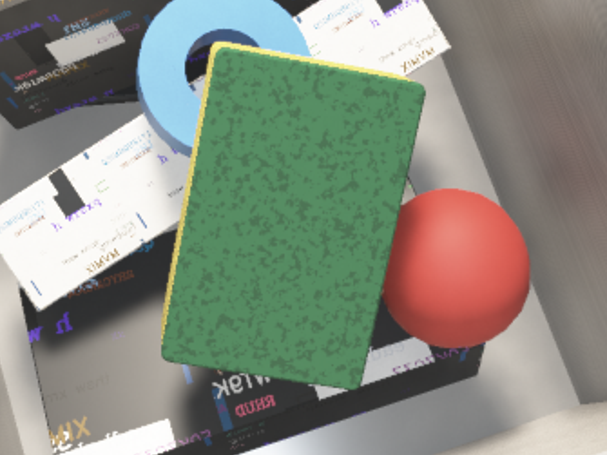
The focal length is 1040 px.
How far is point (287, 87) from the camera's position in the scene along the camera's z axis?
0.349m

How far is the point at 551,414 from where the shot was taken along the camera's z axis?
1.608ft

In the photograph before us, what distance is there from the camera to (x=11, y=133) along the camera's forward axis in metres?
0.506

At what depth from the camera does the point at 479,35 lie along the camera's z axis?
1.500ft
